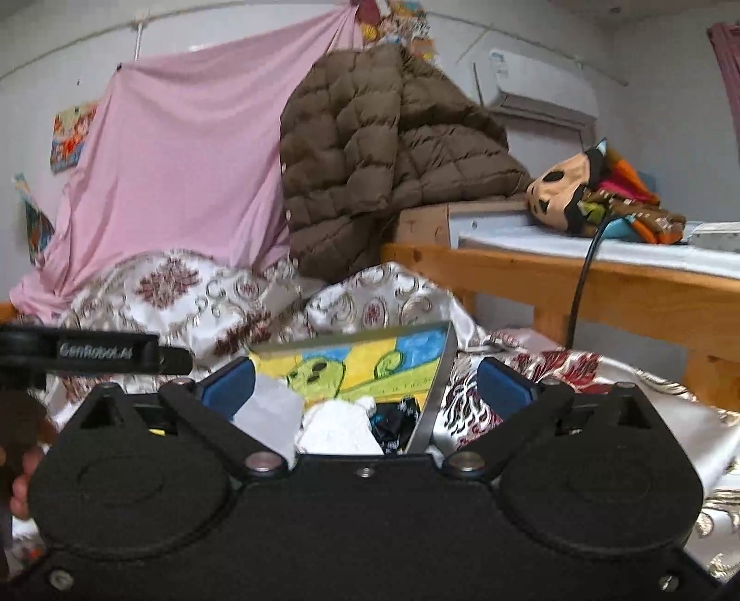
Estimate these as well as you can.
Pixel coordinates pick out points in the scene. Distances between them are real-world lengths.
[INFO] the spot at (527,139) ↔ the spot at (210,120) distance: 57.4 inches
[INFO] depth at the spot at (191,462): 2.0 inches
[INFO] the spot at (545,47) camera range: 60.2 inches
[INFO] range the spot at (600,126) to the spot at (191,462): 98.8 inches
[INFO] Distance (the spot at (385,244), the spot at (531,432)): 28.1 inches
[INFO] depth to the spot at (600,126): 67.4 inches
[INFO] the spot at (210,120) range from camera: 40.9 inches
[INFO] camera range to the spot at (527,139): 59.6 inches
